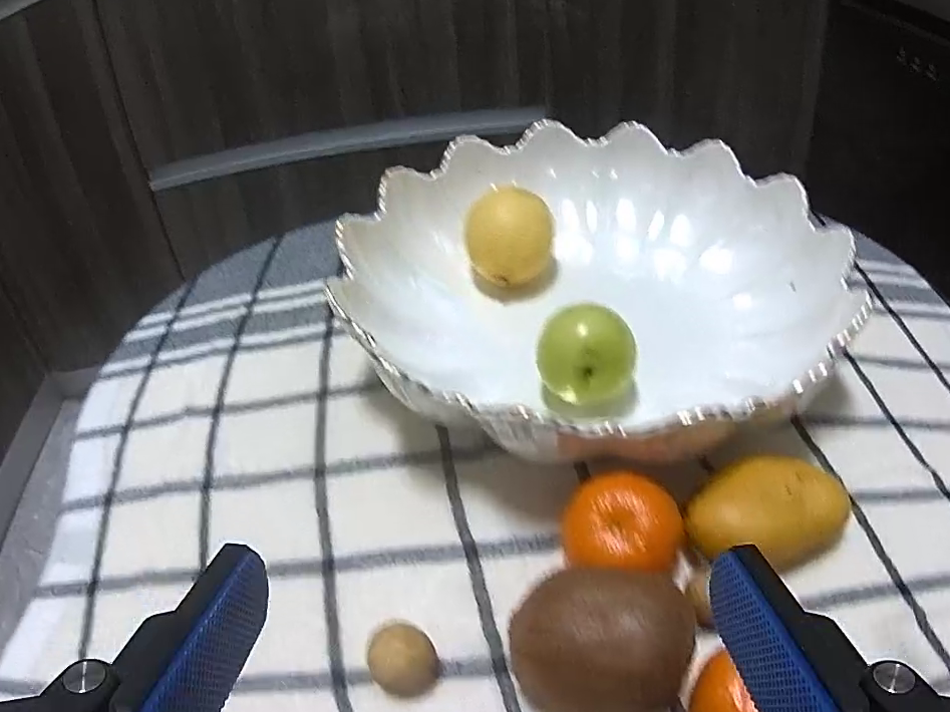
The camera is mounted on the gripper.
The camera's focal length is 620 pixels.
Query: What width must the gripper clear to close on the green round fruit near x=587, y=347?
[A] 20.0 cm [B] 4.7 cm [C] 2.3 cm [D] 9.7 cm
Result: [B]
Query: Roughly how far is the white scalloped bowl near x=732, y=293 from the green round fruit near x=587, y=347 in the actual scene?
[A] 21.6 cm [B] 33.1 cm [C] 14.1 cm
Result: [C]
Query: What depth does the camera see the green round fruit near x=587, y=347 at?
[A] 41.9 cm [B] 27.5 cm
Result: [B]
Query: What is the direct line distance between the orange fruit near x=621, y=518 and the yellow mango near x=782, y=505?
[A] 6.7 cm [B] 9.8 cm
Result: [A]
